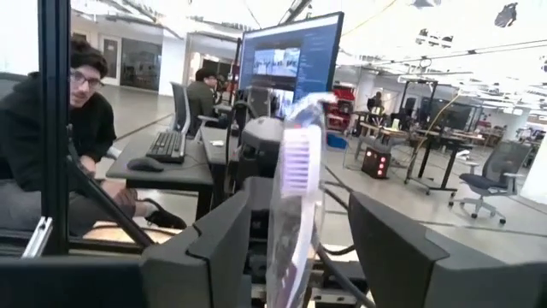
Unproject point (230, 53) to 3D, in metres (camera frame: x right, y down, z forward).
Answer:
(-0.786, -1.837, 5.055)

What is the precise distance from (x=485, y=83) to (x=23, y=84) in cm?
591.7

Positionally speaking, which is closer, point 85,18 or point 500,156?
point 500,156

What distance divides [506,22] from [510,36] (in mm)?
216

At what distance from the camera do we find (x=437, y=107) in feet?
14.275

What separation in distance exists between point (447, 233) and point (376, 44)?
3.630 metres

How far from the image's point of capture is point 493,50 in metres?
4.344

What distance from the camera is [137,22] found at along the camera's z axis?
4829 millimetres

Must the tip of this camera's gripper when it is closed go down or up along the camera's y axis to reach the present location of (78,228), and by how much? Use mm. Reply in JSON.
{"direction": "down", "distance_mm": 156}

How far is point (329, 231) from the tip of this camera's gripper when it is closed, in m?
2.757

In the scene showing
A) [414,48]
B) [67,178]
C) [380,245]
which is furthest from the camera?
[414,48]

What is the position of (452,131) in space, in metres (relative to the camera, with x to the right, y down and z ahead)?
(2.688, -0.347, 4.147)

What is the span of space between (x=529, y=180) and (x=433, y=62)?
2602 mm

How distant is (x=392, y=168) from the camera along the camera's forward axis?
5088 mm

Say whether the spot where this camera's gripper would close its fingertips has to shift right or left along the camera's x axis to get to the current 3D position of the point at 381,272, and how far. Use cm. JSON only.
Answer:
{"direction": "right", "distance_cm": 2.0}

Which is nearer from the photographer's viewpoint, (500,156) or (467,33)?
(500,156)

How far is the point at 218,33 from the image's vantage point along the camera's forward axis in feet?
16.186

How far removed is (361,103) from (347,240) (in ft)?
12.010

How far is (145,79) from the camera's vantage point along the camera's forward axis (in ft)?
16.593

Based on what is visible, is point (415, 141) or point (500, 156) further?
point (415, 141)

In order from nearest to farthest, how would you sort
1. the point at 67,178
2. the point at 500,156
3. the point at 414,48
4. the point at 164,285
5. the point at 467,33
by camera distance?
the point at 164,285 < the point at 67,178 < the point at 500,156 < the point at 467,33 < the point at 414,48

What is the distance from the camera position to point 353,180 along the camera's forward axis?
4.361 meters

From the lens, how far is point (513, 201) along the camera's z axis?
4737 millimetres

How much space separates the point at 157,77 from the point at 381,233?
561.0cm

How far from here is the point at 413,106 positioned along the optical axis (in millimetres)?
5161

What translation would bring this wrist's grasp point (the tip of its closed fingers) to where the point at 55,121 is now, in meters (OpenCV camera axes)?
(-0.407, -0.078, 0.392)

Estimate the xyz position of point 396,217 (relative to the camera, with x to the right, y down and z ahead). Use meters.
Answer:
(0.035, 0.018, 0.079)
